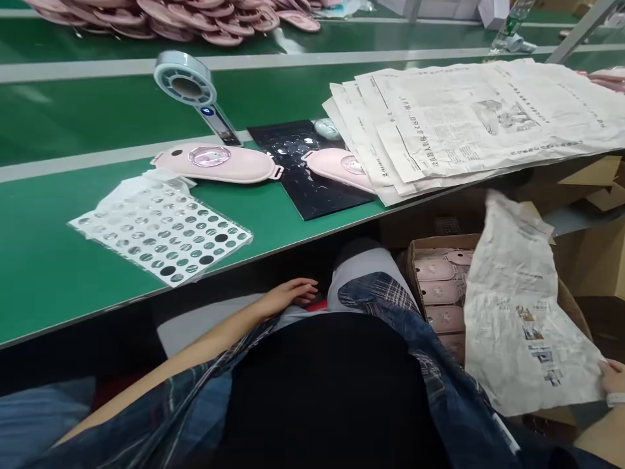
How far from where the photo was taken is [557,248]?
2.645 ft

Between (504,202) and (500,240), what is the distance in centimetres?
11.8

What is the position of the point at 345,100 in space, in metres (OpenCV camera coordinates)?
(0.067, -0.367, 0.419)

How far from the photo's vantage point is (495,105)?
0.302m

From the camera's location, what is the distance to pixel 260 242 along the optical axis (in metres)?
0.359

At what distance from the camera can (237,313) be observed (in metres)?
0.417

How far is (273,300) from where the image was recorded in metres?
0.432

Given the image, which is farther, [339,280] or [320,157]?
[339,280]

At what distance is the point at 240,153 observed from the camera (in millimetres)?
396

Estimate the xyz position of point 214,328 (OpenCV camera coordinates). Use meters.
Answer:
(-0.146, 0.198, 0.398)

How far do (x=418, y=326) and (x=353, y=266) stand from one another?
227 mm

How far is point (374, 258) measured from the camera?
0.493 m

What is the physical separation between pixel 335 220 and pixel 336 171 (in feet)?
0.364

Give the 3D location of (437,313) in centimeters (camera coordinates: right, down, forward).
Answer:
(37.6, 32.9, 54.8)

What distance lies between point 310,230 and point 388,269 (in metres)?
0.250

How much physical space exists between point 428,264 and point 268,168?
0.577 meters

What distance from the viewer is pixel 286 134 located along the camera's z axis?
44.5cm

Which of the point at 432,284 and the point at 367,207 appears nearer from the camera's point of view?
the point at 367,207

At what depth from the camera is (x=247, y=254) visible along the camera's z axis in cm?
35.4

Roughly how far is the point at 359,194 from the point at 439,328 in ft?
1.855
